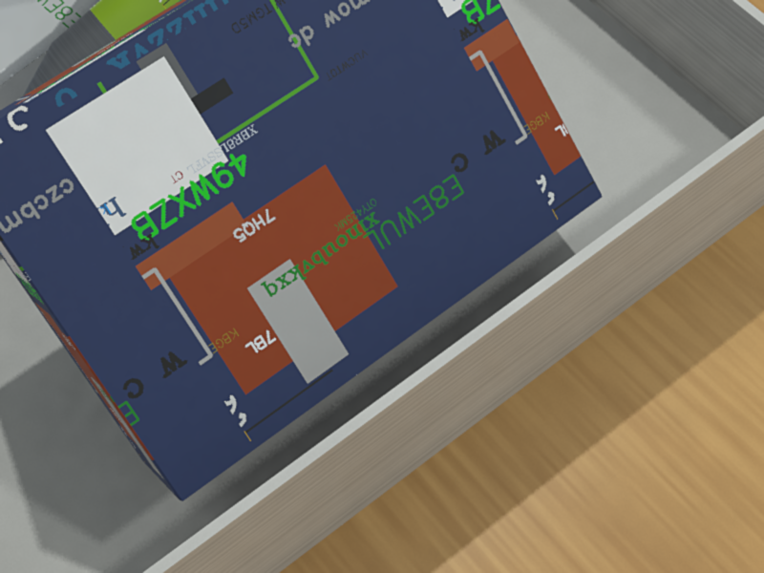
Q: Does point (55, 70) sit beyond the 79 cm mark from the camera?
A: No.
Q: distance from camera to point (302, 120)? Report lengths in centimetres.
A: About 51.0 cm.
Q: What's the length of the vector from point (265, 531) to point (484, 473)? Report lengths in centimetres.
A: About 10.4 cm.
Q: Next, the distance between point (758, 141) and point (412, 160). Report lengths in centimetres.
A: About 14.5 cm.
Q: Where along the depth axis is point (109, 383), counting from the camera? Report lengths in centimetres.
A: About 49.3 cm.
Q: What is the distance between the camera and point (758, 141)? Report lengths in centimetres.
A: About 55.4 cm.
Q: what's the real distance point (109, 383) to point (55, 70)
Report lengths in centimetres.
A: About 17.4 cm.
